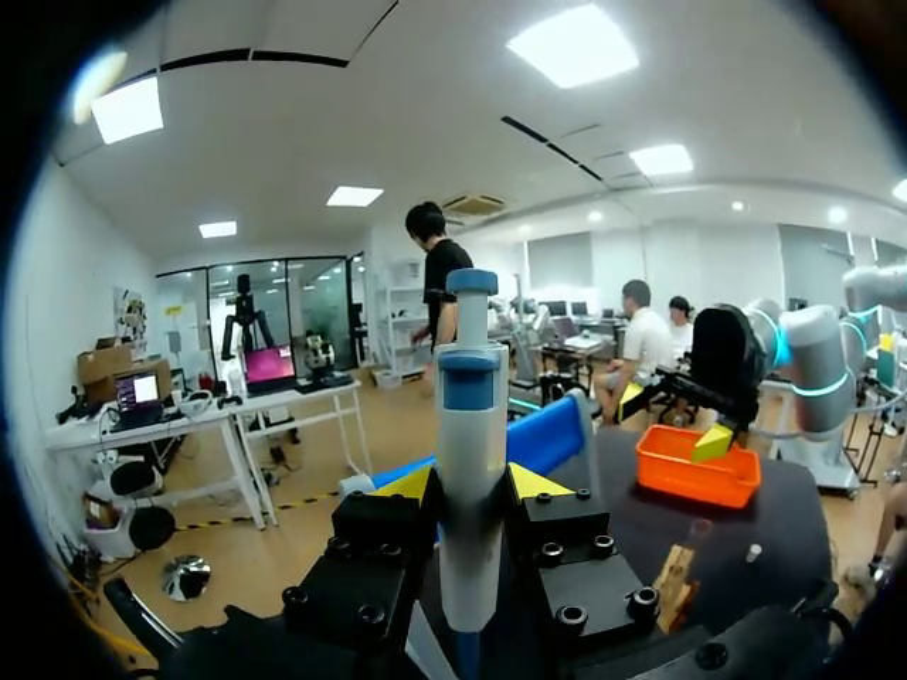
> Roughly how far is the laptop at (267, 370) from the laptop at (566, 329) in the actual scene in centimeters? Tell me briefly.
roughly 247.9 centimetres
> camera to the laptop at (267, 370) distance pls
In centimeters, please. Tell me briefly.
Somewhere near 161.8 centimetres.
